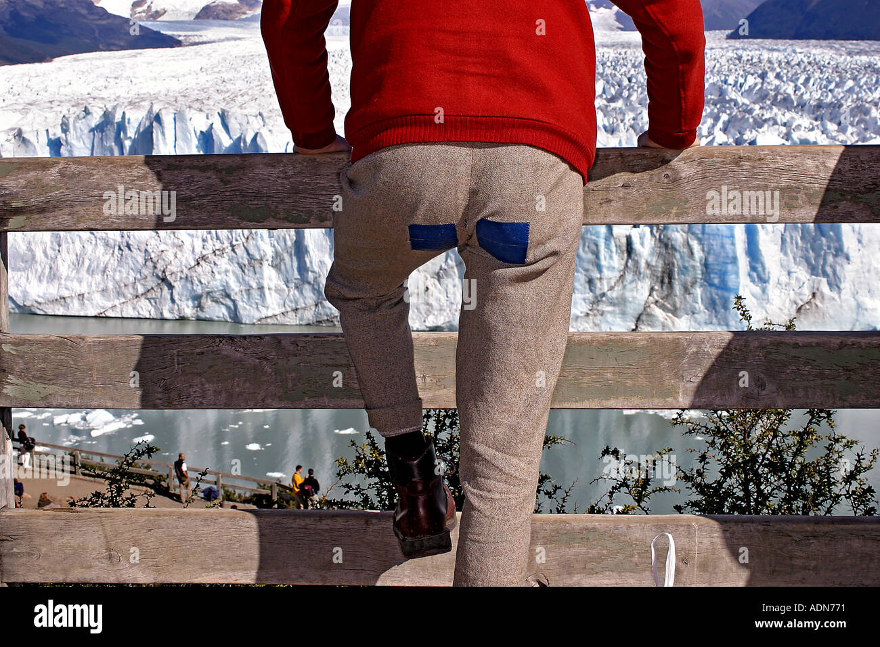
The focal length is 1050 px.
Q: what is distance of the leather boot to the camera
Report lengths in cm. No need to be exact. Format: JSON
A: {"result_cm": 190}
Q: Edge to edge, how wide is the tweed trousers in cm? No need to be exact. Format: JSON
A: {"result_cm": 37}
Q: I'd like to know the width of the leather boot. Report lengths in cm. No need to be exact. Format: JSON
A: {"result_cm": 11}
